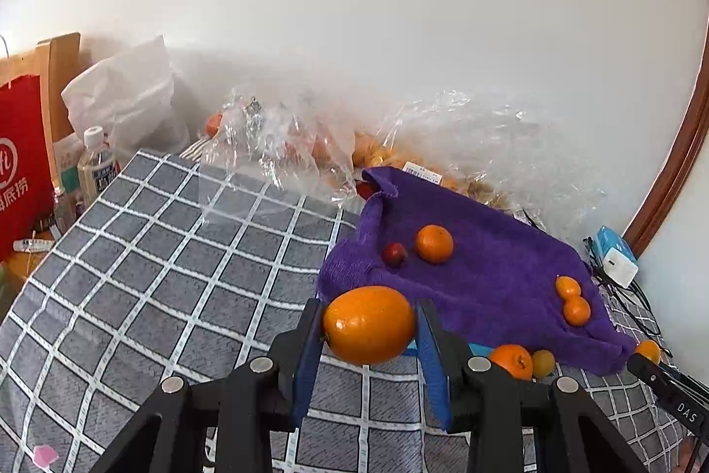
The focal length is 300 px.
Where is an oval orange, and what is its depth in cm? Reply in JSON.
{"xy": [368, 324], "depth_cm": 10.1}
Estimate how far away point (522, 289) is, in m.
0.324
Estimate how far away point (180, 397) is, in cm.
5.8
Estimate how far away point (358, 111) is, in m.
0.479
